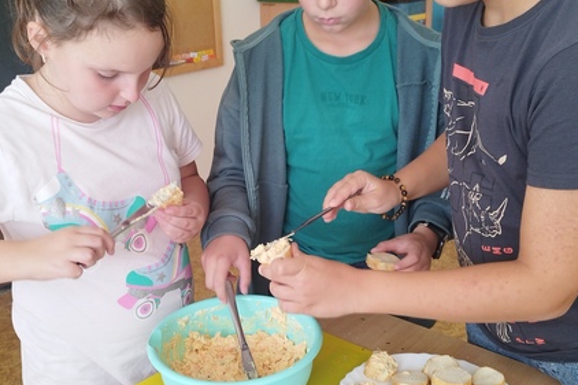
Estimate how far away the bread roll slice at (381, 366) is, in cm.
102.1
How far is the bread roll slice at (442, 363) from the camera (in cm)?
102.8
